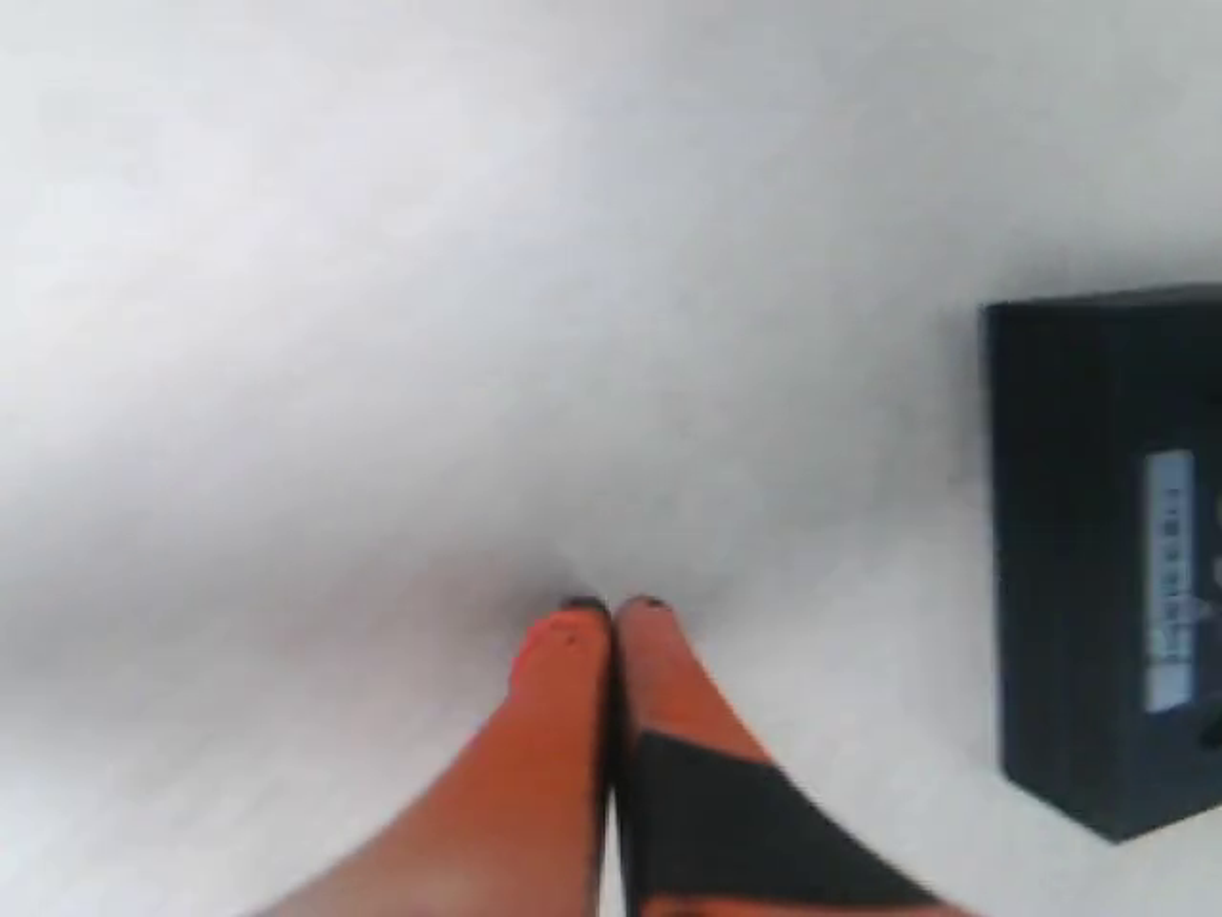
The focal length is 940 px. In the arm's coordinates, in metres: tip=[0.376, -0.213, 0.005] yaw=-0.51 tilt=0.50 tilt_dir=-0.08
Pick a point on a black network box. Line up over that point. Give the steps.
Black network box: at (1117, 554)
Where the gripper would land: (565, 620)
Error right in the image ≈ 0.073 m
Error up in the image ≈ 0.009 m
Image right, in the arm's axes = (cos(yaw), sin(yaw)) = (cos(-0.51), sin(-0.51)) = (0.873, -0.488)
Image up, in the arm's axes = (-sin(yaw), cos(yaw)) = (0.488, 0.873)
Move = error right × image right + error up × image up = 0.073 × (0.873, -0.488) + 0.009 × (0.488, 0.873) = (0.068, -0.028) m
Target = tip + move = (0.376, -0.213) + (0.068, -0.028) = (0.444, -0.241) m
Length of the move = √(0.068² + (-0.028)²) = 0.074 m
Lined up already (within 0.02 m)? 0.074 ≥ 0.02, so no
